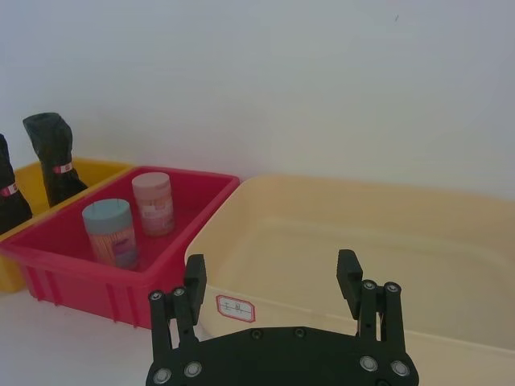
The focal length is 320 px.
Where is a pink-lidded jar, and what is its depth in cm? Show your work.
Location: (150, 186)
Edges: (149, 173), (159, 235)
Size in pixels = √((159 − 149)² + (235 − 173)²) = 63 px
Physical size ≈ 8.7 cm
Depth = focal length × physical size ÷ size in pixels = 320 × 8.7 ÷ 63 = 44.2 cm
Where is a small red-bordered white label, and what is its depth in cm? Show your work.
Location: (235, 309)
Edges: (216, 303), (254, 313)
Size in pixels = √((254 − 216)² + (313 − 303)²) = 39 px
Physical size ≈ 3.2 cm
Depth = focal length × physical size ÷ size in pixels = 320 × 3.2 ÷ 39 = 26.3 cm
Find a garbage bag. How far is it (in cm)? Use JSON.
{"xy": [49, 132], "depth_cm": 41.2}
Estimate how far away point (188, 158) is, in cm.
49.3
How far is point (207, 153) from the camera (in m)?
0.482
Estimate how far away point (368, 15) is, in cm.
35.1
